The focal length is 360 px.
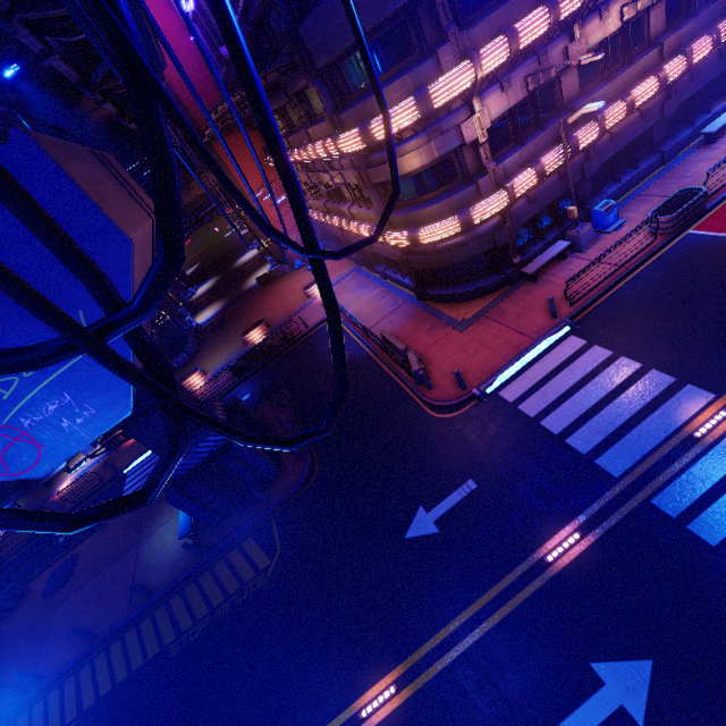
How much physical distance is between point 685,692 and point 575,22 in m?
20.4

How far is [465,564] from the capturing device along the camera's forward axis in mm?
10547

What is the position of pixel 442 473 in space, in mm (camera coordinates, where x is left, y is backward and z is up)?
(-2852, -12945, -3944)

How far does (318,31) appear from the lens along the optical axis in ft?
42.3

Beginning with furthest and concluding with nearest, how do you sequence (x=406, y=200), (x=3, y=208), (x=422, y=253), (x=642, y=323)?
(x=422, y=253), (x=406, y=200), (x=642, y=323), (x=3, y=208)

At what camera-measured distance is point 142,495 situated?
1.97 meters

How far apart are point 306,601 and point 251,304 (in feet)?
96.0

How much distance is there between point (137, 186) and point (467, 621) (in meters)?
20.4

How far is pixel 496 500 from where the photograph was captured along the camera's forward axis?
11.4m

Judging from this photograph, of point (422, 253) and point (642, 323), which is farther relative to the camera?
point (422, 253)

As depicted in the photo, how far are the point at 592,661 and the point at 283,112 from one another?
93.9 ft

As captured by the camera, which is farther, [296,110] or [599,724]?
[296,110]

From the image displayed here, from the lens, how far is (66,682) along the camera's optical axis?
14734 mm

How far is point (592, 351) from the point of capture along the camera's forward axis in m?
13.4

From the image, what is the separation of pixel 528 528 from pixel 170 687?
1308cm

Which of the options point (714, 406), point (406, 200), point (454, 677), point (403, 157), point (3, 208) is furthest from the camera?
point (406, 200)

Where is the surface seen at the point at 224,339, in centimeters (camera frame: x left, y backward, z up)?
(1263, -3300, 211)

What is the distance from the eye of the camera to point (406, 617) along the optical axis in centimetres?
1034

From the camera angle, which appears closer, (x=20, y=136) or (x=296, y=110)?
(x=20, y=136)

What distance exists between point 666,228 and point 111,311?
2012 centimetres

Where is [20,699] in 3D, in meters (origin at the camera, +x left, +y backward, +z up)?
(14.15, -15.02, -13.92)

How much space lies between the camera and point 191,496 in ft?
51.1

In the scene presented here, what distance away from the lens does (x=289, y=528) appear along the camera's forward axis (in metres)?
14.6
